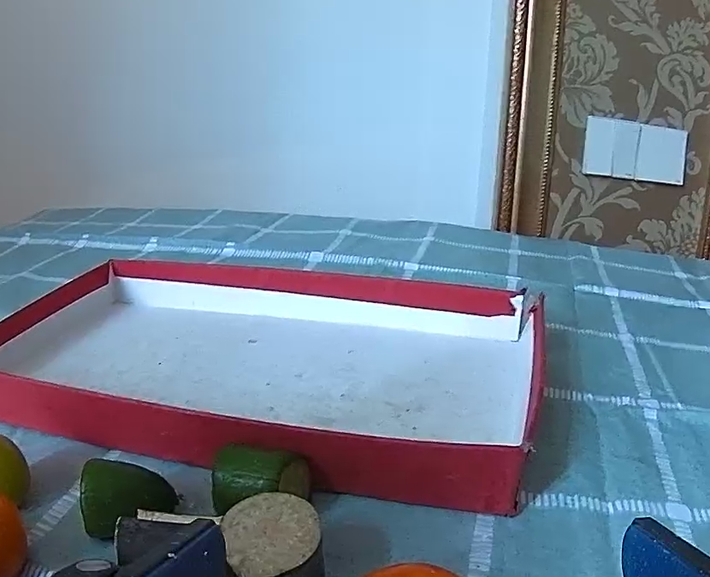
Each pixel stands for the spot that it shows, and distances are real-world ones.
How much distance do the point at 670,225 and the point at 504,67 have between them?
1.216ft

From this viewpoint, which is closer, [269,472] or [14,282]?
[269,472]

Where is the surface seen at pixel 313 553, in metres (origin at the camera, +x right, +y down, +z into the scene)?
(-0.015, 0.086, 0.197)

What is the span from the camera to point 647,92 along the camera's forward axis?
2.882ft

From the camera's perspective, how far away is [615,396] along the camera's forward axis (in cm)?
35.4

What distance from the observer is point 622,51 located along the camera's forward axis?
861 mm

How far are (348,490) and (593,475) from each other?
11.8 cm

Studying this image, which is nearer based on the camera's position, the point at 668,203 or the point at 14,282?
the point at 14,282

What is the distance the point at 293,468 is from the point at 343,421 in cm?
8.3

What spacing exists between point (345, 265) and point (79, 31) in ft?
2.27

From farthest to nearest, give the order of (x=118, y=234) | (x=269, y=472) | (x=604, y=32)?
(x=604, y=32), (x=118, y=234), (x=269, y=472)

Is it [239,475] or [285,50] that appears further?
[285,50]

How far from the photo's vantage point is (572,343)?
1.404 feet

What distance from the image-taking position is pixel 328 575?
22.2 centimetres

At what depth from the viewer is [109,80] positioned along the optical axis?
944 millimetres

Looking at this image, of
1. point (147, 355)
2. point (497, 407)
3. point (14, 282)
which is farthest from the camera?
point (14, 282)

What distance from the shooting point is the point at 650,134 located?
2.949 feet

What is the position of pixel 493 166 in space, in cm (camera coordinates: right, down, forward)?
(20.1, -18.4, 92.7)

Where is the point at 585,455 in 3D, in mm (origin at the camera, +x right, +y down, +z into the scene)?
(115, 82, 299)

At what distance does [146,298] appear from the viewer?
476 mm

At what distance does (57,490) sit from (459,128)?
853 millimetres

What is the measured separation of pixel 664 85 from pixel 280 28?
0.59 meters

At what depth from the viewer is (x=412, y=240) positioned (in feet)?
2.22
